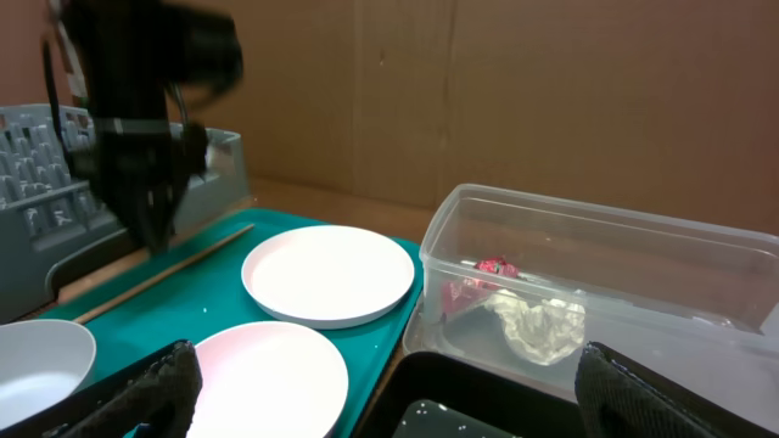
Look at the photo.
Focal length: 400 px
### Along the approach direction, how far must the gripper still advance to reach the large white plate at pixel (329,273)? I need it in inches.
The large white plate at pixel (329,273) is 12.2 inches ahead.

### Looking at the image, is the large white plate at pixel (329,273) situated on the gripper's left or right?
Easy: left.

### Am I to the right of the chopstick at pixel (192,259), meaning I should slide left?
Yes.

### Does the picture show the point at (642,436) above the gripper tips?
No.

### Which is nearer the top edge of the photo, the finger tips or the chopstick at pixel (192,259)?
The chopstick at pixel (192,259) is closer to the top edge than the finger tips.

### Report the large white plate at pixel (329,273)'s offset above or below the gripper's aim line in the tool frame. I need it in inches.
The up/down offset of the large white plate at pixel (329,273) from the tool axis, in the end effector's frame, is 6.8 inches down.

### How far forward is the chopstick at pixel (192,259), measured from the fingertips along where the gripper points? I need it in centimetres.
Around 32.5 centimetres to go.

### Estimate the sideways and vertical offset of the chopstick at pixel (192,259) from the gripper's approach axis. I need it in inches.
To line the gripper up with the chopstick at pixel (192,259) in its own frame, it should move 9.0 inches left and 6.5 inches down.

